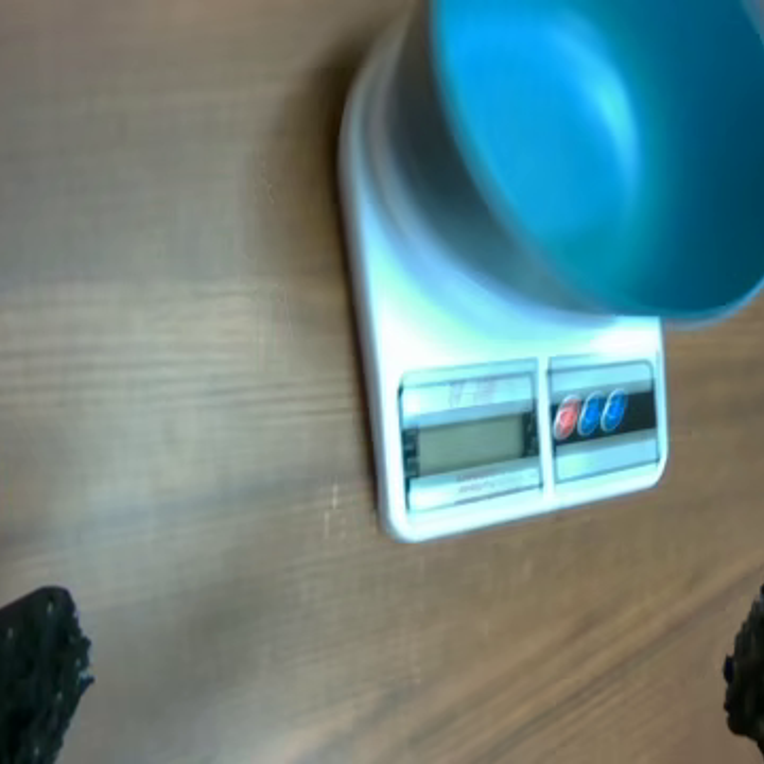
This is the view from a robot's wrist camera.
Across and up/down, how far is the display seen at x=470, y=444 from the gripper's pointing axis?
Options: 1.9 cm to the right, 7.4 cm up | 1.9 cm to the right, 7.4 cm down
1.9 cm to the right, 7.4 cm down
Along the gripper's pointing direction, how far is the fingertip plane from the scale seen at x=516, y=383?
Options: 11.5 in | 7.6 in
7.6 in
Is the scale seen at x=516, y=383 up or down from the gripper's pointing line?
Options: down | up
down
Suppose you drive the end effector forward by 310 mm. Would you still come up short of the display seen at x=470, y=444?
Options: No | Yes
No
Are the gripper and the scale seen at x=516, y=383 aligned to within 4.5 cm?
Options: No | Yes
No
